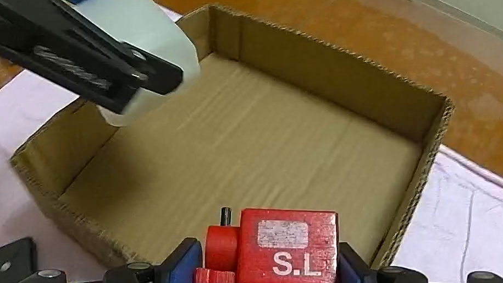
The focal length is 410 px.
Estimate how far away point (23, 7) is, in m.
0.12
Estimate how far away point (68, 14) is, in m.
0.15
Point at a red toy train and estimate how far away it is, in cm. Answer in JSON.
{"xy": [267, 277], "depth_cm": 12.3}
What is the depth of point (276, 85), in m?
0.41
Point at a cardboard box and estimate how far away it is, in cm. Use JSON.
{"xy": [288, 121], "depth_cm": 37.8}
